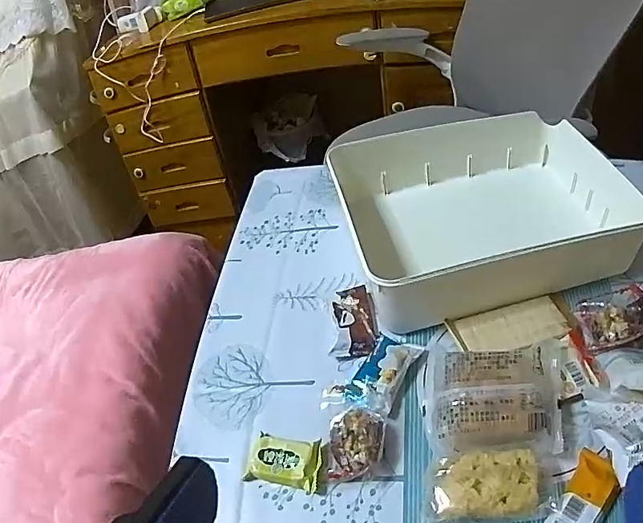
Tell me the distance between the point at [442, 374] and the white bin seen at [490, 218]. Report lengths in mm. Roughly is fine. Use a full sentence.
Measured in 3D, the distance from the point at [442, 374] to the white bin seen at [490, 218] is 262 mm.
The point at [329, 132] vs the white bin seen at [490, 218]: is the first one farther from the camera? Yes or no?
yes
Tell me the distance from the viewpoint to the point at [442, 374]. Report lengths in mm. Roughly is fine. Use a full sentence.
The scene depth at the point at [442, 374] is 409 mm.
What's the depth to the point at [294, 446] in mm? Roughly is fine. Use a full sentence.
From the viewpoint of this photo, the point at [294, 446] is 413 mm away.
